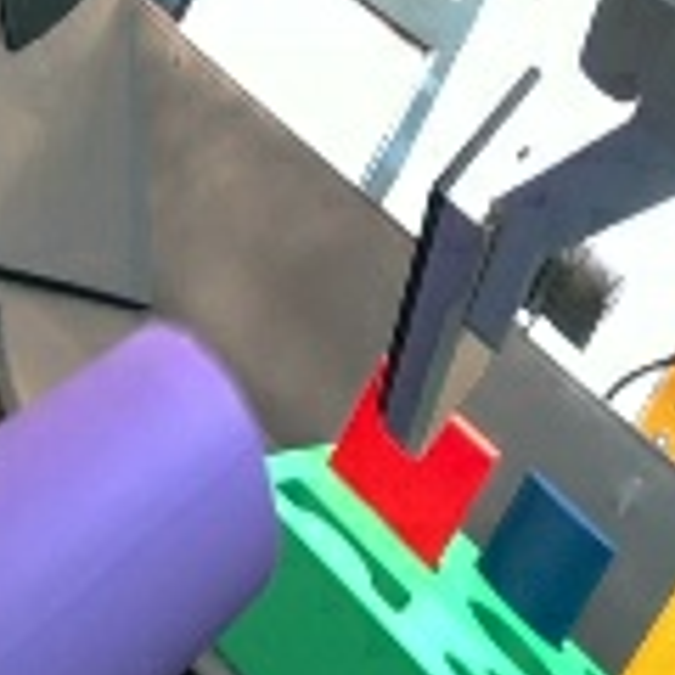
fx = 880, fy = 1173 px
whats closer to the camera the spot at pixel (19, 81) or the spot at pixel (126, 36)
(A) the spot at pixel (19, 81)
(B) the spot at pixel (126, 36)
(A) the spot at pixel (19, 81)
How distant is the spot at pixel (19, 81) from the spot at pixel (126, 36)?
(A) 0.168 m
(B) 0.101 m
(A) 0.168 m
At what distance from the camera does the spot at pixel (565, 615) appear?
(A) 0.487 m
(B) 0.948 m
(A) 0.487 m
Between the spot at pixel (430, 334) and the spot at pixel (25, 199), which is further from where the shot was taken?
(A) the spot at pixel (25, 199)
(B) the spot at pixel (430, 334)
(A) the spot at pixel (25, 199)
